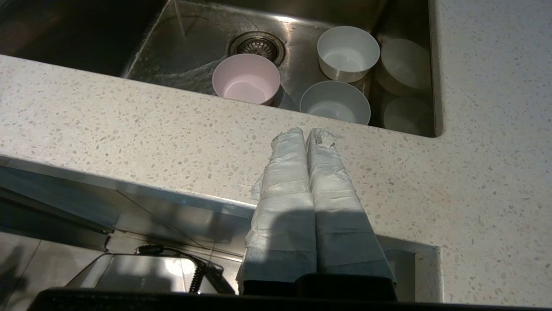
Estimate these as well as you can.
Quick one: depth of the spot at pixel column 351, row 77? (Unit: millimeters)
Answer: The spot at pixel column 351, row 77 sits about 565 mm away.
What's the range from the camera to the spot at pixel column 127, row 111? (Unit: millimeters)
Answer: Estimated at 236 mm.
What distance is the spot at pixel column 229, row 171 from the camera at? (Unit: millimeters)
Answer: The camera is 204 mm from the spot at pixel column 229, row 171.
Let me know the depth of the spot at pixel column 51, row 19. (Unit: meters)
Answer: Roughly 0.420 m.
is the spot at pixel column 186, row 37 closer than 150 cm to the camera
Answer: Yes
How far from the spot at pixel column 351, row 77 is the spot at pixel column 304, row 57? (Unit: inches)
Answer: ~4.6 in
